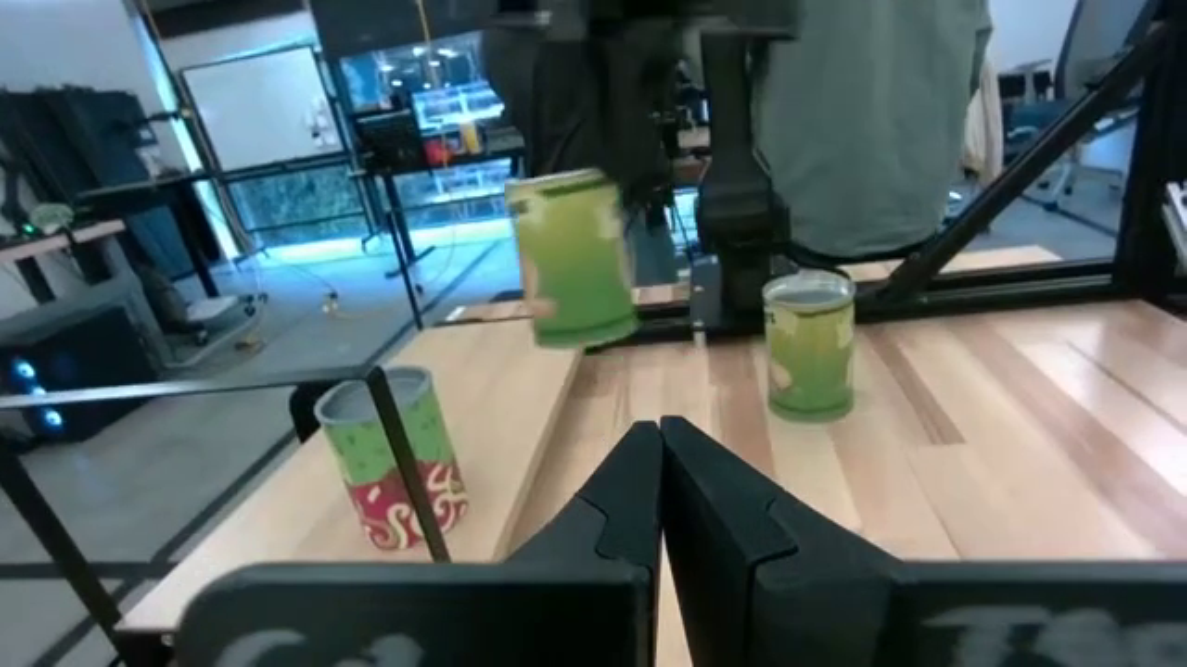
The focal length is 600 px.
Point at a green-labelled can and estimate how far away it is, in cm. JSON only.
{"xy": [566, 204], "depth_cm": 33.6}
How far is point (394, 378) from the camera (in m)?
0.35
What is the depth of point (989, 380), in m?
0.48
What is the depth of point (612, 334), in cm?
36.3
